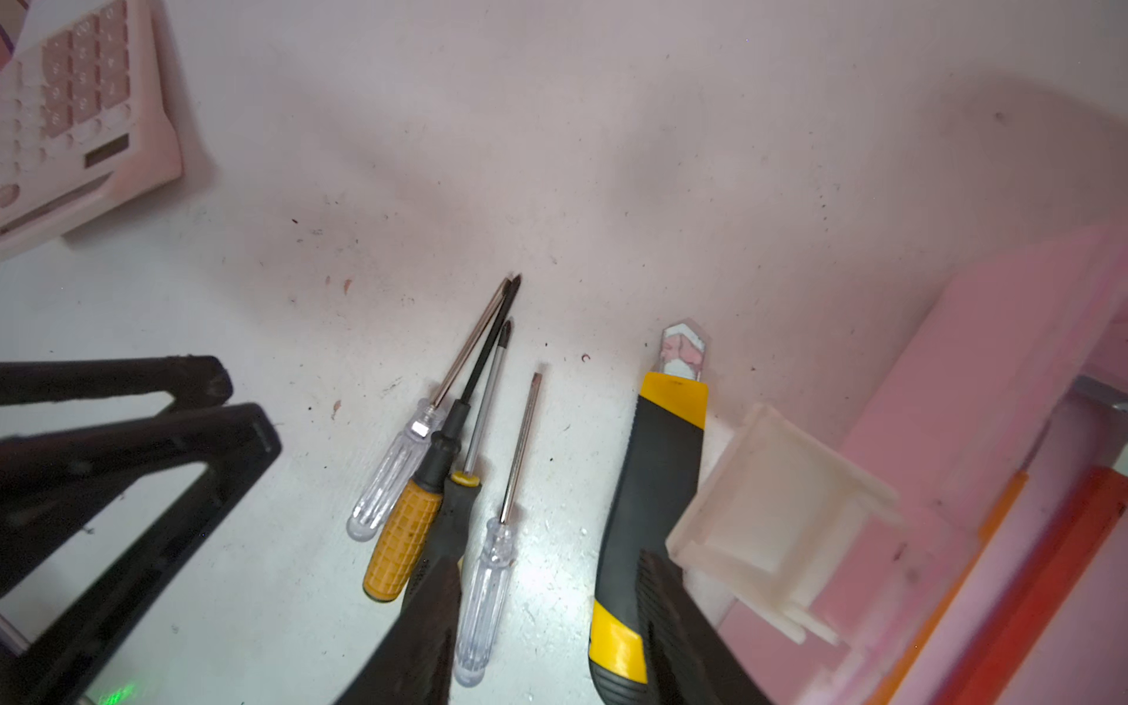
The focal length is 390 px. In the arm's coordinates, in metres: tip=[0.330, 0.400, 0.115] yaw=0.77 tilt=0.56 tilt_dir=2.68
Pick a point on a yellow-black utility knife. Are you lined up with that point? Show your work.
Yellow-black utility knife: at (655, 490)
Going straight down, the gripper lands at: (579, 472)
Offset right in the image ≈ 0.035 m
Offset up in the image ≈ -0.003 m
Image right, in the arm's axes = (cos(yaw), sin(yaw)) = (cos(0.77), sin(0.77)) = (0.718, 0.696)
Image up, in the arm's axes = (-sin(yaw), cos(yaw)) = (-0.696, 0.718)
Move = offset right * image right + offset up * image up = 0.035 * (0.718, 0.696) + (-0.003) * (-0.696, 0.718) = (0.027, 0.022) m
Goal = tip + move = (0.330, 0.400) + (0.027, 0.022) = (0.357, 0.422) m
Length of the move = sqrt(0.027^2 + 0.022^2) = 0.035 m
Lined up (within 0.02 m)? 0.035 >= 0.02, so no
